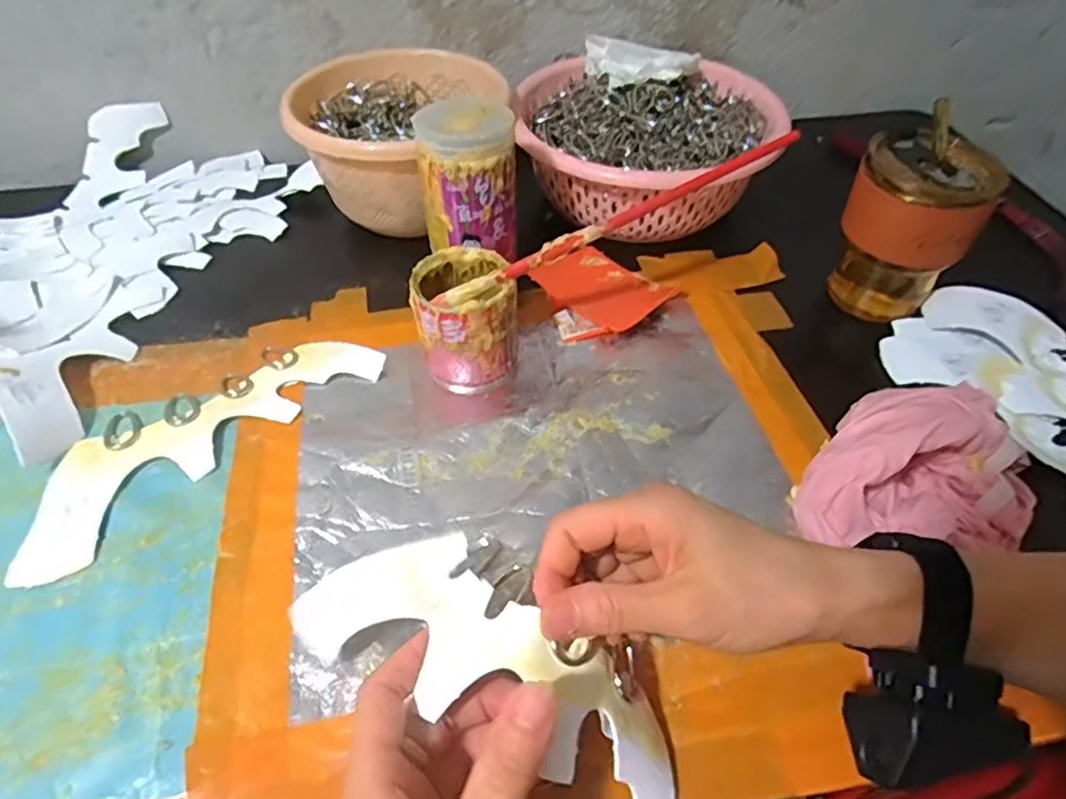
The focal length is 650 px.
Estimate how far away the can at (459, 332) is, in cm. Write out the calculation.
Edge pixels: (462, 246), (462, 393)
Real span ≈ 9.8 cm
Span in pixels = 393 - 246 = 147 px
Distance from the camera = focal length × real span / span in pixels = 650 × 9.8 / 147 = 43.3 cm
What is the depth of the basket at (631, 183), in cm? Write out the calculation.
Edge pixels: (515, 125), (791, 129)
Real span ≈ 23.4 cm
Span in pixels = √((791 - 515)² + (129 - 125)²) = 276 px
Distance from the camera = focal length × real span / span in pixels = 650 × 23.4 / 276 = 55.1 cm
